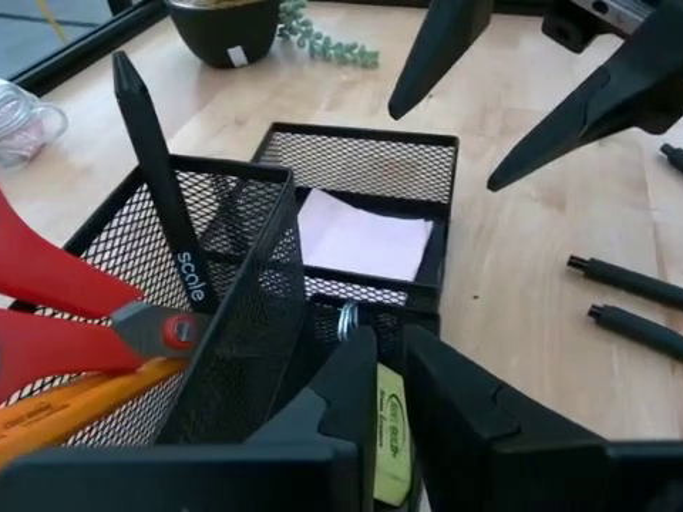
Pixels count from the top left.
How far into the scene is point <648, 128>, counting from the camera (metres)? Use a full sentence.
The camera sees point <648, 128> at a depth of 0.178 m.
Going by depth from the camera, is the orange pencil at <40, 418> the nearer one relative to the black pen at <160, 187>? Return a boolean.
True
I'd like the distance from the camera to point <246, 324>. (in metres) Use a full sentence.
The depth at point <246, 324> is 0.123 m.
Tell me the distance between the orange pencil at <40, 418> and the black pen at <160, 187>. (in metres) Use a full sentence.
The distance from the orange pencil at <40, 418> to the black pen at <160, 187> is 0.077 m.
Please report the distance between the lens and point <419, 346>. (in metres) Use a full sentence.
The estimated depth of point <419, 346> from the camera is 0.091 m.
closest to cam between point <246, 212> and point <589, 270>? Use a full sentence.
Of point <246, 212> and point <589, 270>, the one in front from the camera's view is point <246, 212>.
What's the as-the-crow-flies distance from point <648, 128> to point <246, 324> (metres)? Use a full sentence.
Point <648, 128> and point <246, 324> sit about 0.168 m from each other.
How far are point <562, 68> and point <589, 270> from each other (metres)? Use a full sentence.
The distance separating point <562, 68> and point <589, 270> is roughly 0.234 m.
